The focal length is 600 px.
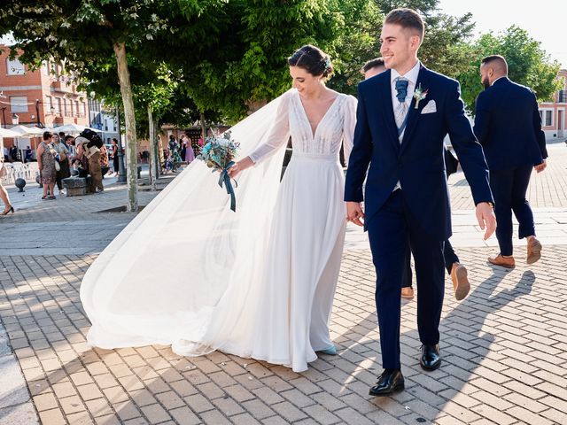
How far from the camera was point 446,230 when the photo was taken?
11.9ft

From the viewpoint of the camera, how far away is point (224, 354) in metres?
4.32

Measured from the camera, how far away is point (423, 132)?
11.5 ft

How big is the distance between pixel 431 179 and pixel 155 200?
7.53 feet

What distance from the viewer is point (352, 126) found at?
4.20 meters

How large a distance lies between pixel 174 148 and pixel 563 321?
30644mm

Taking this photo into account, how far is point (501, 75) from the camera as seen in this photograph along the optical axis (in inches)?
256

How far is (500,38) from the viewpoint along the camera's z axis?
172 ft

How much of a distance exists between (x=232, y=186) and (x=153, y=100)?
642 inches

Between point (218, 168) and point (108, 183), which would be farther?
point (108, 183)

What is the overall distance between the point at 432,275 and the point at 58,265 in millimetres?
5529

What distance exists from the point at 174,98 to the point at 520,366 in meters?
21.2

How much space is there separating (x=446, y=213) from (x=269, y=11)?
10.3m

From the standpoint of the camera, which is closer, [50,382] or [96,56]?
[50,382]

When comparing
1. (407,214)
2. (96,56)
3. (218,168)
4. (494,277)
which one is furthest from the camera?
(96,56)

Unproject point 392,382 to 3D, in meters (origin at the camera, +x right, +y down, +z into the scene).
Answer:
(0.64, 1.00, 3.51)

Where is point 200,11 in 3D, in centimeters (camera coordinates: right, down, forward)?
(-161, -390, 1156)

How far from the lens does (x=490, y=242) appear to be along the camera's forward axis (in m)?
8.35

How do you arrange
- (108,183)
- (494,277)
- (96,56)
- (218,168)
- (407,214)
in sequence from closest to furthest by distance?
(407,214) → (218,168) → (494,277) → (96,56) → (108,183)

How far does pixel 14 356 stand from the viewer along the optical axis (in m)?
4.44

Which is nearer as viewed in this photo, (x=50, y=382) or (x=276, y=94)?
(x=50, y=382)

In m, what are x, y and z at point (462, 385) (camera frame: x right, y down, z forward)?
(1.10, 1.06, 3.66)

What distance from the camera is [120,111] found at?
22594 millimetres
